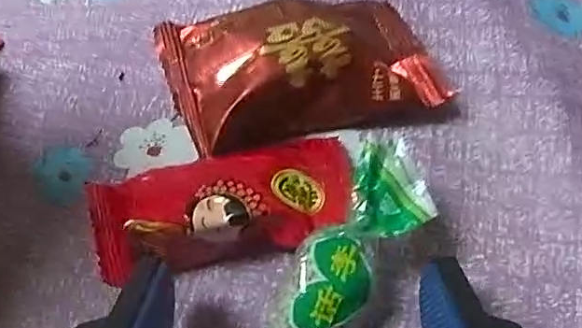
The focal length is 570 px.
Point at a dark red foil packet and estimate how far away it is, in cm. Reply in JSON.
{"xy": [301, 70], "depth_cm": 15.1}
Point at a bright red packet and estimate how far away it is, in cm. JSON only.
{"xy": [223, 205], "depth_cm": 13.1}
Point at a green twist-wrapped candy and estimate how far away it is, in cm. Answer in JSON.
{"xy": [328, 303], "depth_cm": 11.3}
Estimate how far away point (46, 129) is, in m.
0.178
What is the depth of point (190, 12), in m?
0.203
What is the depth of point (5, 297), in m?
0.140
